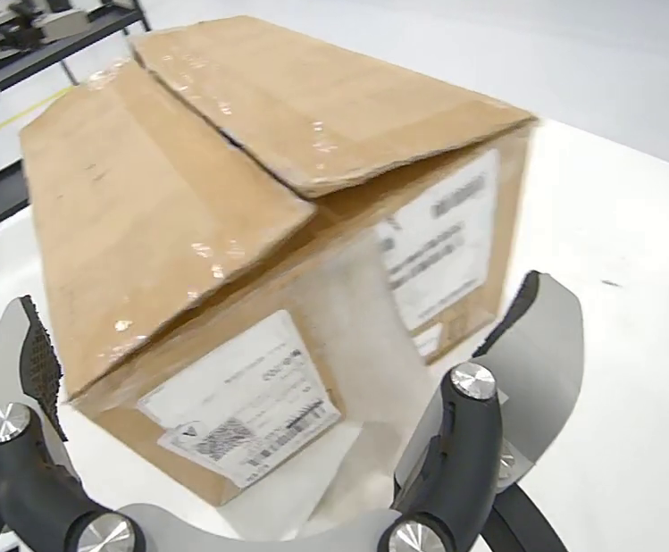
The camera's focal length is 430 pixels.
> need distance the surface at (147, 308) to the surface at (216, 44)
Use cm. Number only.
26.6
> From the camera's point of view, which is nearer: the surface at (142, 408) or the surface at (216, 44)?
surface at (142, 408)
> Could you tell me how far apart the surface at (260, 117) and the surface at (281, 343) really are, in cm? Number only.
12.9
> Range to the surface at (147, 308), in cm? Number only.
17.3
